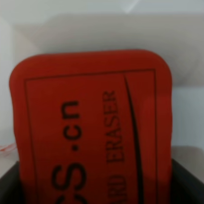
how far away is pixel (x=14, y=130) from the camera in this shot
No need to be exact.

roughly 9 cm

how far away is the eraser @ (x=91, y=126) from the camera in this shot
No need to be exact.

roughly 9 cm

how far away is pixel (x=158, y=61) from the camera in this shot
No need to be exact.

roughly 9 cm

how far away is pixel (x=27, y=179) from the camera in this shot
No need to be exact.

roughly 9 cm

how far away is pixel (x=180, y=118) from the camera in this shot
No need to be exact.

roughly 12 cm

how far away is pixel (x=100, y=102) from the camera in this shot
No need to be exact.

roughly 9 cm

